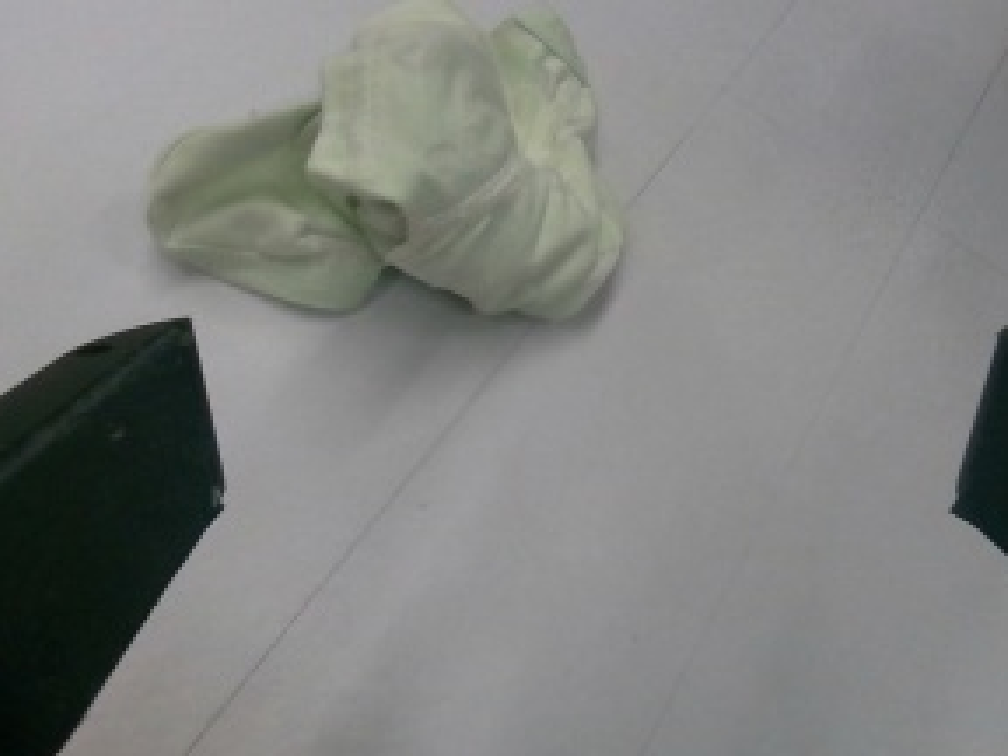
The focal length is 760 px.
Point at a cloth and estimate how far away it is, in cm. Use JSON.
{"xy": [421, 176], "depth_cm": 18.0}
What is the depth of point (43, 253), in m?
0.216
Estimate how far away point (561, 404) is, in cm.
22.9
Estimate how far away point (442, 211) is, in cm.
18.7
